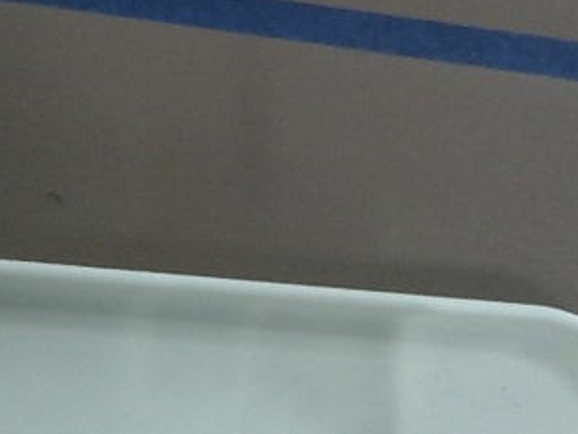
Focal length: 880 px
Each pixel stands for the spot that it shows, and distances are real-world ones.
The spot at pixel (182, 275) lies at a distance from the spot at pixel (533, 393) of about 8.6cm.
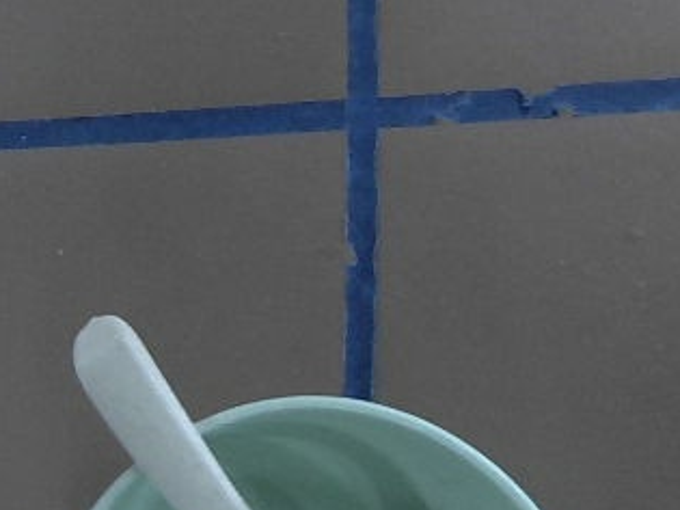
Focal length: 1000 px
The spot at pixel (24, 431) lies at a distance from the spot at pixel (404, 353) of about 12.3cm.
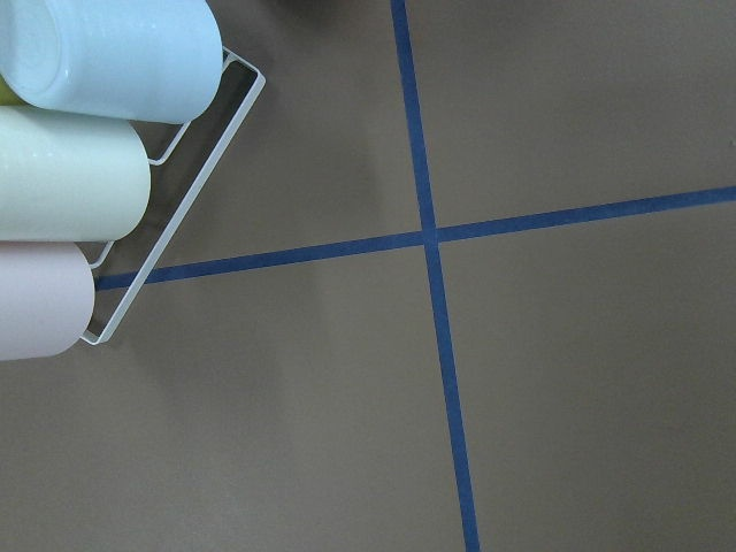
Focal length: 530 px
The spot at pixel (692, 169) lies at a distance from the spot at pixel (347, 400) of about 28.1cm.
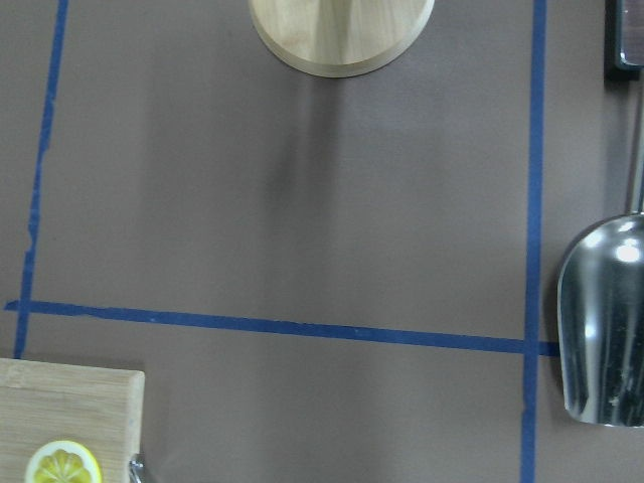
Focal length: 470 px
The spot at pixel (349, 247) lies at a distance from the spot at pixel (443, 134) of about 11.3cm.
